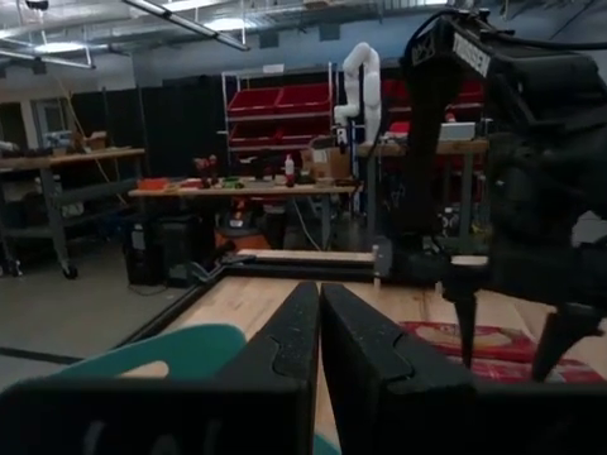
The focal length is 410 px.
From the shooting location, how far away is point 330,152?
11.000 ft

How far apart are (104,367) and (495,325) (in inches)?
21.72

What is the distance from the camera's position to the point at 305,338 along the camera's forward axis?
0.072 meters

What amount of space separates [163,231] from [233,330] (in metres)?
3.278

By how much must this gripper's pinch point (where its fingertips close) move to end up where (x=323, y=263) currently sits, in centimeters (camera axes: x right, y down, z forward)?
(3.8, 6.2, 83.0)

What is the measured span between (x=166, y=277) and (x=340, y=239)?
5.095 ft

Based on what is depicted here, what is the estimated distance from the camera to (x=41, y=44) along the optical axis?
16.797 feet

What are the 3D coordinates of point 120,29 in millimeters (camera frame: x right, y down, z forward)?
(-2392, -2588, 5233)

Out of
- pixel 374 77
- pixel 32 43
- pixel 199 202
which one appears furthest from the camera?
pixel 32 43

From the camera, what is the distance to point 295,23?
5230 mm

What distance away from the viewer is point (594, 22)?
4.611 meters

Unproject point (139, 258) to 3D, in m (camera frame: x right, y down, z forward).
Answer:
(-1.436, 0.271, 3.515)

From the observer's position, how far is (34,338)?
2658 mm

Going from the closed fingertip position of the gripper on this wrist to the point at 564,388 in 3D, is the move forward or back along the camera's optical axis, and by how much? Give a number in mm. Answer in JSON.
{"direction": "back", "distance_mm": 74}

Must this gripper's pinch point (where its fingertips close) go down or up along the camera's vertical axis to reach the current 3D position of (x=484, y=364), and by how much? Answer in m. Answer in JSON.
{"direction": "down", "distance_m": 0.157}

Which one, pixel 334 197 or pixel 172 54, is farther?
pixel 172 54

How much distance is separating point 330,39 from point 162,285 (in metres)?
3.698

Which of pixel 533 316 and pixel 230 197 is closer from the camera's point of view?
pixel 533 316

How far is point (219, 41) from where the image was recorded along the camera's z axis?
5.296m

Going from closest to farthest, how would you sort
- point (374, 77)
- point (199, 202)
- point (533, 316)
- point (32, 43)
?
point (533, 316) < point (374, 77) < point (199, 202) < point (32, 43)

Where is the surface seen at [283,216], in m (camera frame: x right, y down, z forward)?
(-0.175, -0.093, 3.556)

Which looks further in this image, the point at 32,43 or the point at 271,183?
the point at 32,43

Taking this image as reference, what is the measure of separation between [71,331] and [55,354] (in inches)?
12.31

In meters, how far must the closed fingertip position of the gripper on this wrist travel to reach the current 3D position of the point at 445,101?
0.514

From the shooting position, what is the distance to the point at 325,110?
14.587ft

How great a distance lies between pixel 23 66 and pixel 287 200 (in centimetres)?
425.3

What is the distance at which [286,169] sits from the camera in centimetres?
342.8
